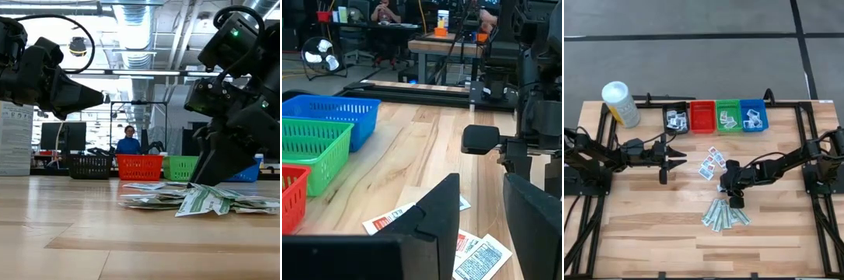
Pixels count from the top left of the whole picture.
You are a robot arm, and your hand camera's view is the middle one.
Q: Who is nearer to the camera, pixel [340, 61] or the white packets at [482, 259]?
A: The white packets at [482, 259]
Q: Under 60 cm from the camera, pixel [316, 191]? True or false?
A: True
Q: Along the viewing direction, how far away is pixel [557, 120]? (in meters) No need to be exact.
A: ~0.20 m
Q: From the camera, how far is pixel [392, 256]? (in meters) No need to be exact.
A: ~0.04 m
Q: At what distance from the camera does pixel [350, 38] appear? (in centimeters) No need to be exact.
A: ~387 cm
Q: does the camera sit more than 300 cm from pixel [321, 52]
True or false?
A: True
